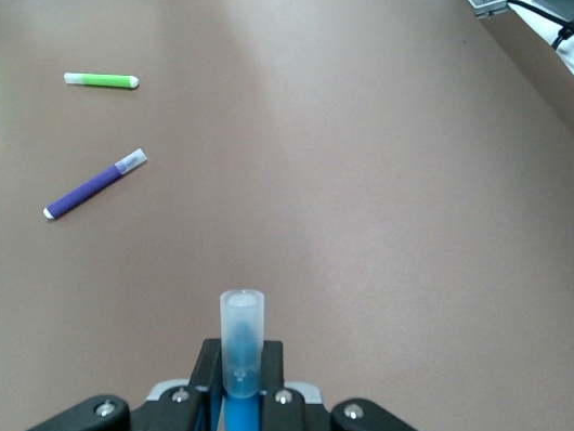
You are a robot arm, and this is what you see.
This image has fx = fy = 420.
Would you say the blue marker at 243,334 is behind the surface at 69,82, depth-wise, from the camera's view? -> nope
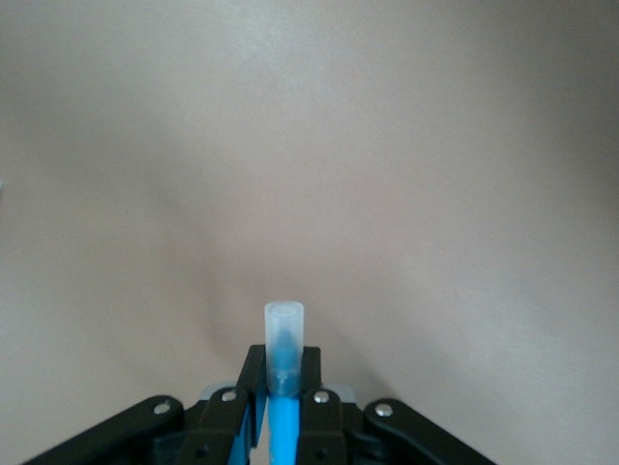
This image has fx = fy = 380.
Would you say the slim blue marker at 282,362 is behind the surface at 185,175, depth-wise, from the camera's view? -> nope
